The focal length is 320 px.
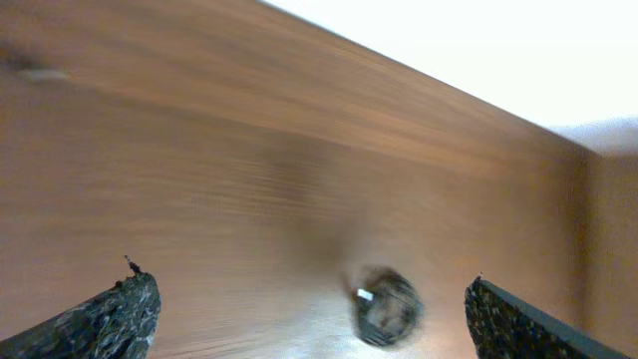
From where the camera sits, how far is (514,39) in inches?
16.66

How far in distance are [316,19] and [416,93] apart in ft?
0.693

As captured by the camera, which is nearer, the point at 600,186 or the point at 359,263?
the point at 359,263

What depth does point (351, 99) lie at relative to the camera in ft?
1.515

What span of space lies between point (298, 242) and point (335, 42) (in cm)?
27.8

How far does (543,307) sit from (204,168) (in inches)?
32.81

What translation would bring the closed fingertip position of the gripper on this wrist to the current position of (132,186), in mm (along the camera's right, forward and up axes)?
(-181, 216, 27)

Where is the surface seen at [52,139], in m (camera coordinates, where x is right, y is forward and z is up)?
(-0.234, 0.280, 0.036)

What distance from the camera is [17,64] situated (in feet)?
0.883

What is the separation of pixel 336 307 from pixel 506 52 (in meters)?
0.430

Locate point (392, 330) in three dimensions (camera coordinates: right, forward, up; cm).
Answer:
(11.0, 49.1, -23.0)

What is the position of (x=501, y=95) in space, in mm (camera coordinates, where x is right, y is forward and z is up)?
(349, 616, 162)

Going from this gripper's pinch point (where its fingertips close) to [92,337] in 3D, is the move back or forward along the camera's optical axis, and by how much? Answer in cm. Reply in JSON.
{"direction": "back", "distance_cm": 2.9}

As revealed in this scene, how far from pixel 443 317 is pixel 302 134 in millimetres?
404

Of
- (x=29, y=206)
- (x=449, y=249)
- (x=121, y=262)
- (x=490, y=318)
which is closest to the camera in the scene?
(x=490, y=318)

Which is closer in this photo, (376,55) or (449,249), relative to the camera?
(376,55)

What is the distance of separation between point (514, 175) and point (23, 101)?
2.643 ft

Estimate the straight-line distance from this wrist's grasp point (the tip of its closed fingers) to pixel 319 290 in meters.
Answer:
0.346

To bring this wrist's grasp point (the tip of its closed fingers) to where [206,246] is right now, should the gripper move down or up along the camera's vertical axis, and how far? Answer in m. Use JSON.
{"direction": "down", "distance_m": 0.038}

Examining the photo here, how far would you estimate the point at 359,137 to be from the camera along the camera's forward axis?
46.8 centimetres

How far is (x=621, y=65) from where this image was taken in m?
0.462

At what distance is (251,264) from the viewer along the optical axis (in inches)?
14.75

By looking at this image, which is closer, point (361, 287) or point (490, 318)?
point (490, 318)

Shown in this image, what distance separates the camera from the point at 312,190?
16.62 inches

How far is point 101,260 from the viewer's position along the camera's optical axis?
0.971 ft

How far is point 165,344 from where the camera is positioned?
323 mm

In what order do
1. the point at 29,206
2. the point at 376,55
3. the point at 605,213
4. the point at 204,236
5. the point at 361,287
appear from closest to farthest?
the point at 29,206, the point at 204,236, the point at 361,287, the point at 376,55, the point at 605,213
